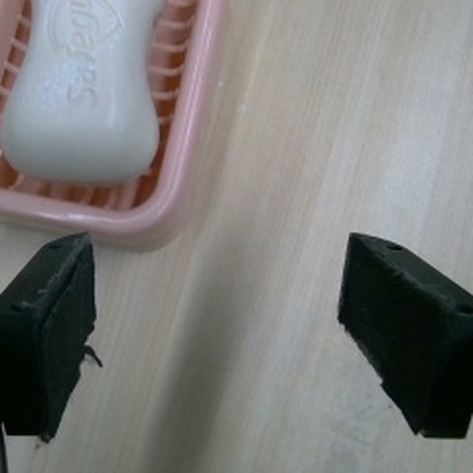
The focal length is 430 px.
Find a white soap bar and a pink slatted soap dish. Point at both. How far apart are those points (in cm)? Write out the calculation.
White soap bar: pixel (83, 93), depth ≈ 12.6 cm
Pink slatted soap dish: pixel (172, 207), depth ≈ 13.6 cm
Offset in the image plane ≈ 4.2 cm
Depth offset = 13.6 - 12.6 = 1.0 cm
Straight-line distance = sqrt(offset in the image plane^2 + depth offset^2) = sqrt(4.2^2 + 1.0^2) = 4.3 cm
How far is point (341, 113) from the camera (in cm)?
17.1
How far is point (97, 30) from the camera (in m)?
0.13
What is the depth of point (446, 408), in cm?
7.1
